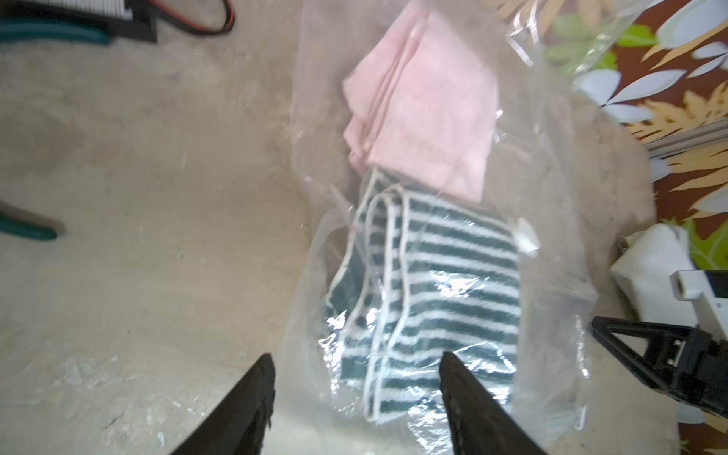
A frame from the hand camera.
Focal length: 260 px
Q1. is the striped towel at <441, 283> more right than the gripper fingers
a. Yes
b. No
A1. a. Yes

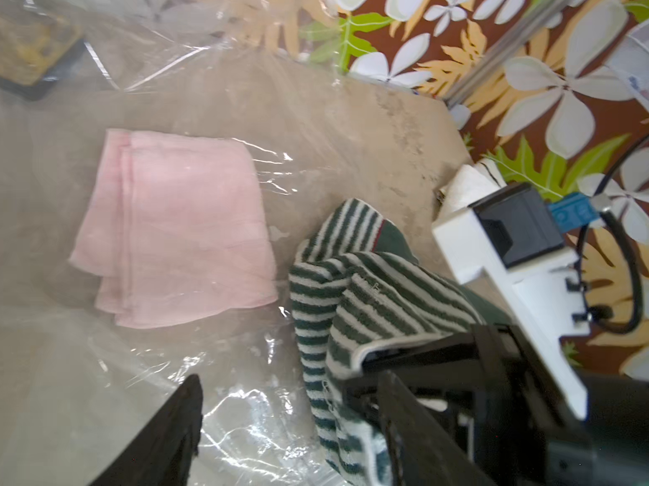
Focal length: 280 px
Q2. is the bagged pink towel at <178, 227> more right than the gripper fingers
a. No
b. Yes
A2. a. No

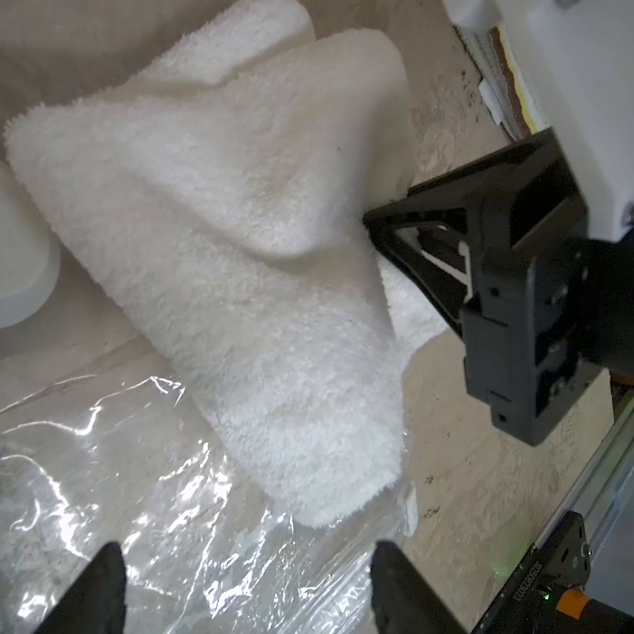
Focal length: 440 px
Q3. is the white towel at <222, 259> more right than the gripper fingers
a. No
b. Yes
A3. a. No

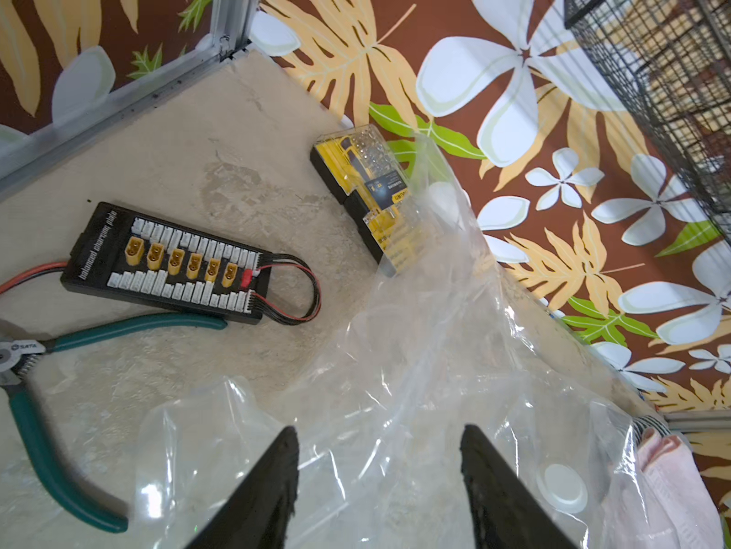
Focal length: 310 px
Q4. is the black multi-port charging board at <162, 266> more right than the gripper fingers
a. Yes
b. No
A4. b. No

